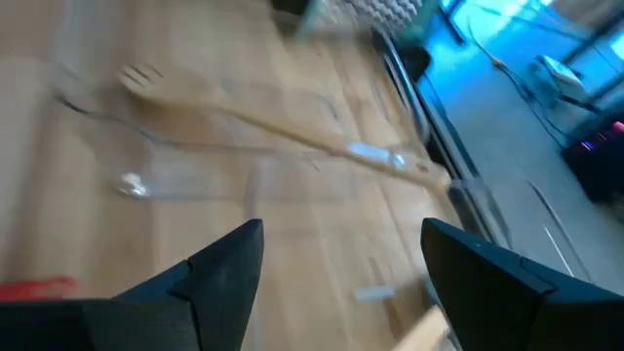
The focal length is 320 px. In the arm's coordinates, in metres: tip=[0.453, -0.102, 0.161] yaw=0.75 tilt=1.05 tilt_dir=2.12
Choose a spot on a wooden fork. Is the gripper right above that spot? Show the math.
Wooden fork: pixel (172, 87)
Where the gripper would land: (258, 328)
Offset right in the image ≈ -0.115 m
Offset up in the image ≈ 0.202 m
Image right, in the arm's axes = (cos(yaw), sin(yaw)) = (cos(0.75), sin(0.75)) = (0.732, 0.682)
Image up, in the arm's axes = (-sin(yaw), cos(yaw)) = (-0.682, 0.732)
Move = offset right × image right + offset up × image up = -0.115 × (0.732, 0.682) + 0.202 × (-0.682, 0.732) = (-0.222, 0.069) m
Target = tip + move = (0.453, -0.102) + (-0.222, 0.069) = (0.231, -0.033) m
Distance to move = √((-0.222)² + 0.069²) = 0.232 m
Lined up (within 0.02 m)? 0.232 ≥ 0.02, so no
